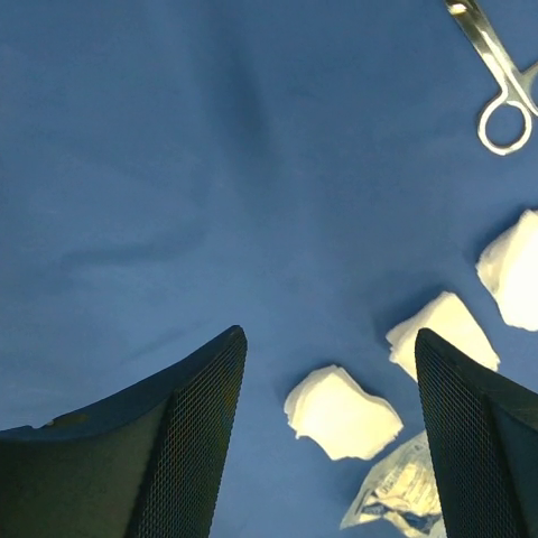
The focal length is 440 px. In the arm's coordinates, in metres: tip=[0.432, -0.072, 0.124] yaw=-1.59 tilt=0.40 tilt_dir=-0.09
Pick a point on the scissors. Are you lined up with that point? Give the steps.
Scissors: at (516, 83)
Spot straight below the gripper: (325, 225)
Offset right in the image ≈ 0.093 m
Offset up in the image ≈ 0.074 m
Image right, in the arm's axes = (cos(yaw), sin(yaw)) = (cos(-1.59), sin(-1.59)) = (-0.019, -1.000)
Image up, in the arm's axes = (-sin(yaw), cos(yaw)) = (1.000, -0.019)
Move = offset right × image right + offset up × image up = 0.093 × (-0.019, -1.000) + 0.074 × (1.000, -0.019) = (0.072, -0.094) m
New position = tip + move = (0.432, -0.072) + (0.072, -0.094) = (0.504, -0.166) m
Length of the move = √(0.072² + (-0.094)²) = 0.118 m
Lined up (within 0.02 m)? 0.118 ≥ 0.02, so no
